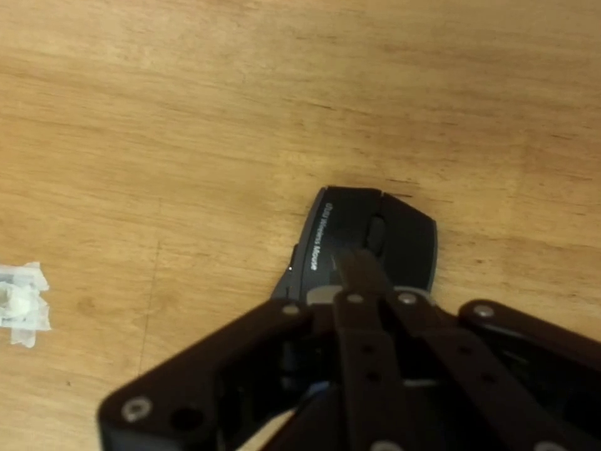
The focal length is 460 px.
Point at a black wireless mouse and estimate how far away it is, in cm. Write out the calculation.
Position in the image: (358, 218)
Edges: (298, 243), (436, 251)
Size in the image = √((436 - 298)² + (251 - 243)²) = 138 px
Real size ≈ 5.8 cm
Depth = focal length × real size / size in the image = 460 × 5.8 / 138 = 19.3 cm
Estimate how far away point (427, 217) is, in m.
0.199
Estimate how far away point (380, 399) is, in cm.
8.0
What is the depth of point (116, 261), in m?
0.225
